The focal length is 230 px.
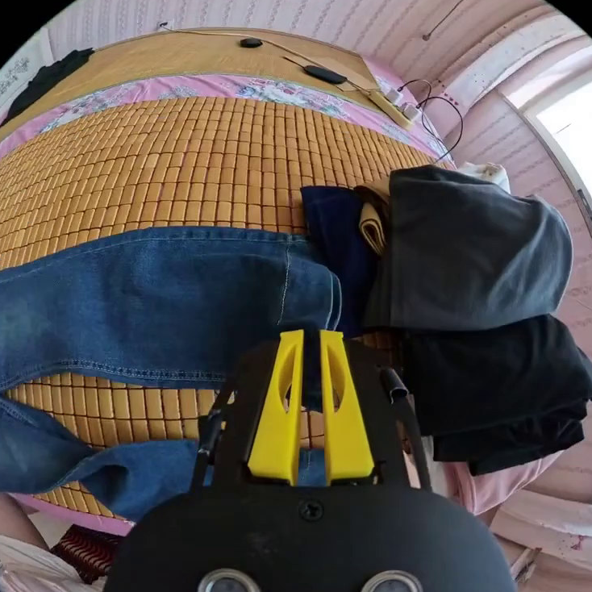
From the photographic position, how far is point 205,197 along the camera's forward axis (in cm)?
36.5

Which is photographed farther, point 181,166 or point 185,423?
point 181,166

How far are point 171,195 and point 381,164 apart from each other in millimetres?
495

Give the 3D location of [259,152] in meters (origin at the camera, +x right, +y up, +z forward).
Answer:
(-0.079, 0.300, 0.426)

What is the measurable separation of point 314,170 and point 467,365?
0.45 m

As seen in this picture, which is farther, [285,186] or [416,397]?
[285,186]

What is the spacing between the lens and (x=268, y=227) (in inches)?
14.75

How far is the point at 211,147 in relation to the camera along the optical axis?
0.40m

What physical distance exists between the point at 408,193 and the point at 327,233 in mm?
143

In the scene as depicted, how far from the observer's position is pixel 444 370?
0.24 metres

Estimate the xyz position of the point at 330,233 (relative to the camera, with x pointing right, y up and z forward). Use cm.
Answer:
(5.1, 9.7, 34.1)

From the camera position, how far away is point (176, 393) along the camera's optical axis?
0.26 metres

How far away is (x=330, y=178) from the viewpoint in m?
0.45

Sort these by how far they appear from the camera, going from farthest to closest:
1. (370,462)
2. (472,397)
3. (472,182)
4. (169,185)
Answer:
(169,185), (472,182), (472,397), (370,462)

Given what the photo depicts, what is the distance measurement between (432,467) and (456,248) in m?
0.34

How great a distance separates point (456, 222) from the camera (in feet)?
0.88

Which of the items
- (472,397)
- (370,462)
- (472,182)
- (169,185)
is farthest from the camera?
(169,185)

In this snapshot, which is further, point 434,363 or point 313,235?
point 313,235

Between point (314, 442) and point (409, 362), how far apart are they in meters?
0.18

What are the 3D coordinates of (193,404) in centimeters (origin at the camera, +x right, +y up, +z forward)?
(-14.1, -14.0, 26.5)

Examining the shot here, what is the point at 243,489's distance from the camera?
0.04 metres

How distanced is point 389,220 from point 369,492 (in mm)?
365

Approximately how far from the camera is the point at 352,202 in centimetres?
35.4
